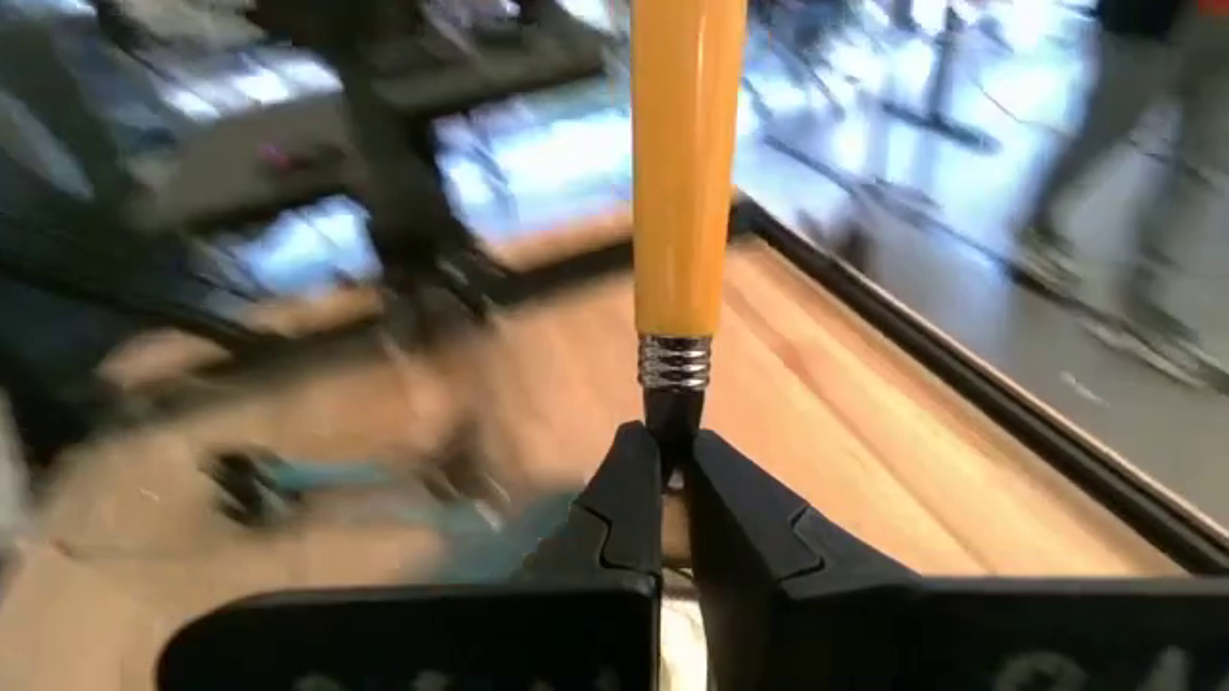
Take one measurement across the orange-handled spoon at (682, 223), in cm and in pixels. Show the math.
Actual span ≈ 1.4 cm
Endpoints: (634, 223), (726, 223)
Span in pixels = 726 - 634 = 92 px
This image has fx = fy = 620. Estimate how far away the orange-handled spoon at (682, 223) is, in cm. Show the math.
Distance from the camera = focal length · actual span / span in pixels = 620 · 1.4 / 92 = 9.4 cm
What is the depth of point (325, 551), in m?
0.439
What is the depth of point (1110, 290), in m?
1.890
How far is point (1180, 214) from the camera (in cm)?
216.3
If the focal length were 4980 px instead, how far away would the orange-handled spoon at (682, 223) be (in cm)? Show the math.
Distance from the camera = focal length · actual span / span in pixels = 4980 · 1.4 / 92 = 75.8 cm
